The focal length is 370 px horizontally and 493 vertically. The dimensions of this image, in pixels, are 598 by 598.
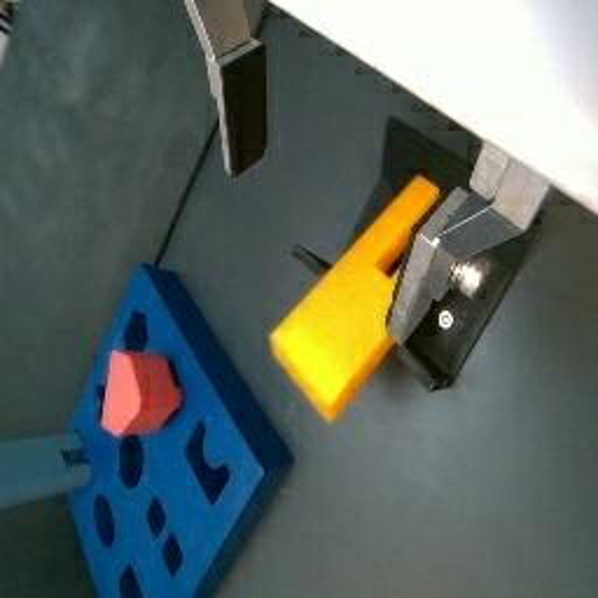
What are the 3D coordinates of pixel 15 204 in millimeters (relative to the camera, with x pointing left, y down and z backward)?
(314, -83, -411)

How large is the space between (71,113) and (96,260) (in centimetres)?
12.6

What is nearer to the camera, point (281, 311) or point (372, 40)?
point (372, 40)

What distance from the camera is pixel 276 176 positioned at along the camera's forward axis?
37.9cm

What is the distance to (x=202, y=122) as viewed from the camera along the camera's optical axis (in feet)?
1.378

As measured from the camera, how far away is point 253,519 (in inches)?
13.18

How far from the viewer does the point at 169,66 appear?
0.399 m

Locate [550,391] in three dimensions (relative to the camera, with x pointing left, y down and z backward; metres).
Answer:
(-0.173, 0.045, -0.243)

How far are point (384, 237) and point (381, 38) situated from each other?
0.186m

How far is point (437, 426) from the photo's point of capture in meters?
0.277

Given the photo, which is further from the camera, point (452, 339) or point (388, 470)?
point (388, 470)

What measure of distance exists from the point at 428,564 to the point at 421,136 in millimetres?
239

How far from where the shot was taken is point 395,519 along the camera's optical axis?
0.937 feet

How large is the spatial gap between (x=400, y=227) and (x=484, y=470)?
0.469ft

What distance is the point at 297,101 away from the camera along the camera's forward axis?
14.74 inches

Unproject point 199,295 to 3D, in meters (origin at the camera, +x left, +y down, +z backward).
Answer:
(0.106, -0.005, -0.420)

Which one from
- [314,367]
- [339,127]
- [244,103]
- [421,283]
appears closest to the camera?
[421,283]

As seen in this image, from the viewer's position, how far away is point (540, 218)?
0.748 feet

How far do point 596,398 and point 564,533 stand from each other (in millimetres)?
68

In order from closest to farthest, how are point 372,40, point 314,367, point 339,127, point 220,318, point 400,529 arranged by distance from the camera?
point 372,40
point 314,367
point 400,529
point 339,127
point 220,318

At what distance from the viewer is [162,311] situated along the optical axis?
37.6cm

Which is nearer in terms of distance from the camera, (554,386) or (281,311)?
(554,386)

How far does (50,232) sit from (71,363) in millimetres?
130
